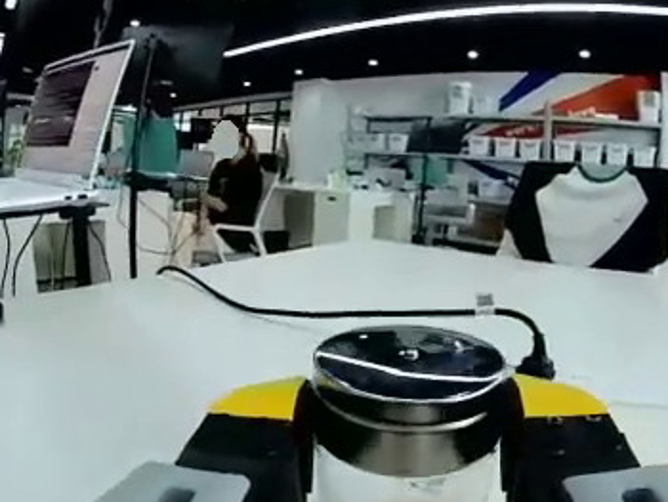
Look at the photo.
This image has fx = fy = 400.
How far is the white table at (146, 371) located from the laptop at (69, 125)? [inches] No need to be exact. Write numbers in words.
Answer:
nineteen inches
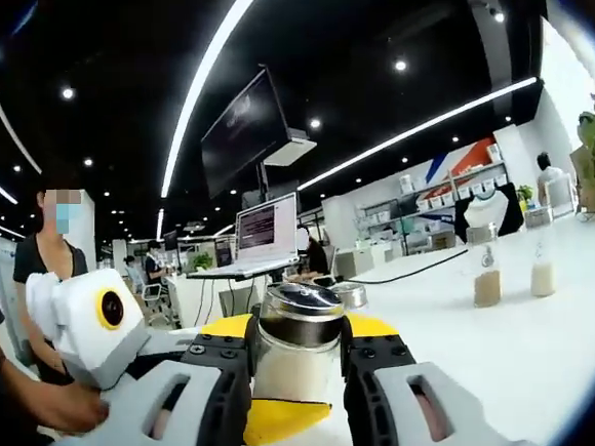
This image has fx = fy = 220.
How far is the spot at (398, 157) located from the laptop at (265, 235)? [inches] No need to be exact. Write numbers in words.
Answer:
two hundred four inches
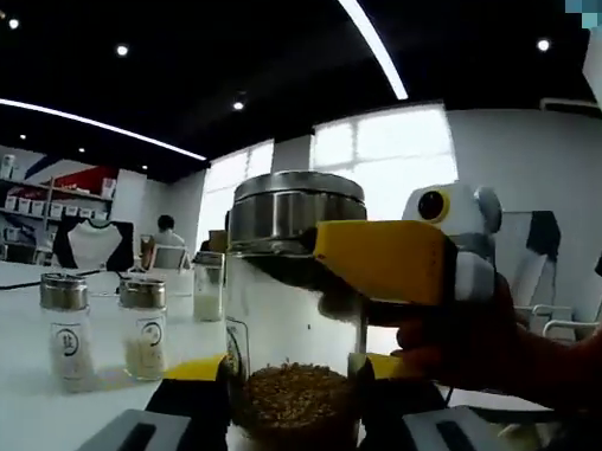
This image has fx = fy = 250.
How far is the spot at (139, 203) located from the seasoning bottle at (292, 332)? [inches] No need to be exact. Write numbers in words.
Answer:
two hundred sixteen inches
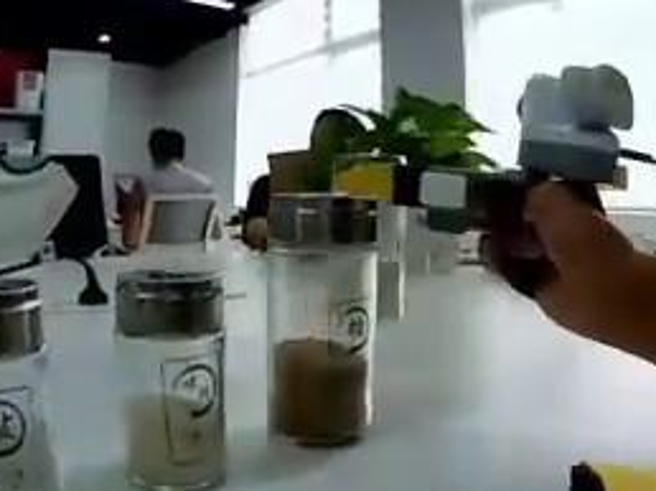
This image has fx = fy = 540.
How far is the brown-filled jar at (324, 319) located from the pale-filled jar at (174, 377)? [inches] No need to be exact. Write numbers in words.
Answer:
three inches
